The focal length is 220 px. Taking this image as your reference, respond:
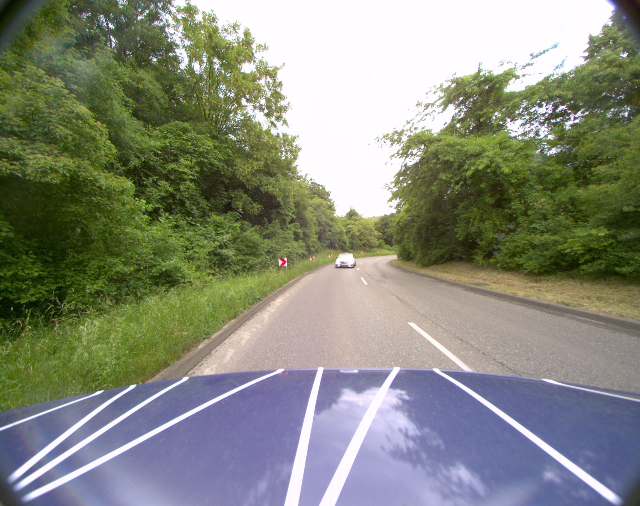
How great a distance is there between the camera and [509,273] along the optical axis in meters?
9.58

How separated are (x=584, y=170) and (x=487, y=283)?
232 inches

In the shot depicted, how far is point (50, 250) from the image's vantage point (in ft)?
12.7

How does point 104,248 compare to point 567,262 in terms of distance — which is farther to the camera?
point 567,262

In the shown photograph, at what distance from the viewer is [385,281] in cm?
1231

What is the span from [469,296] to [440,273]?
253 inches

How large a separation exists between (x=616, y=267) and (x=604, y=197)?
189 centimetres

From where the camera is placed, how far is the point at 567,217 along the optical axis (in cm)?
841

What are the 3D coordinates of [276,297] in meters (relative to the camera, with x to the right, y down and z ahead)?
(-1.62, 1.51, 8.12)

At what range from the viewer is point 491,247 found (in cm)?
1050

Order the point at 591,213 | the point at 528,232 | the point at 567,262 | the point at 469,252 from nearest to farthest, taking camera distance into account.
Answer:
the point at 591,213 → the point at 567,262 → the point at 528,232 → the point at 469,252

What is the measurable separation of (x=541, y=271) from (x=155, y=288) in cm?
1272

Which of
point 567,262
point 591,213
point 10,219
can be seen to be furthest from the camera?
point 567,262

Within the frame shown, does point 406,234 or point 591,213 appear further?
point 406,234

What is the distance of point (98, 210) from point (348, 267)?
2125cm

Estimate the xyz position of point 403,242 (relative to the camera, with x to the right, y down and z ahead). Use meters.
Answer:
(8.89, -1.37, 24.30)

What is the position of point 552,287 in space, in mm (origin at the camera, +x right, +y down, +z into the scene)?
(7557, 1044, 7339)

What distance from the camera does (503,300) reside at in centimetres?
687

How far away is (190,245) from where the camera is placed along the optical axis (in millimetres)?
8760

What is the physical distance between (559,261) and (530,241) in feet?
3.86

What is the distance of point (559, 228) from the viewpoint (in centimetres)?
800

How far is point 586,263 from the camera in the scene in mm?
6450

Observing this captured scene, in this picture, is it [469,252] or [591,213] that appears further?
[469,252]
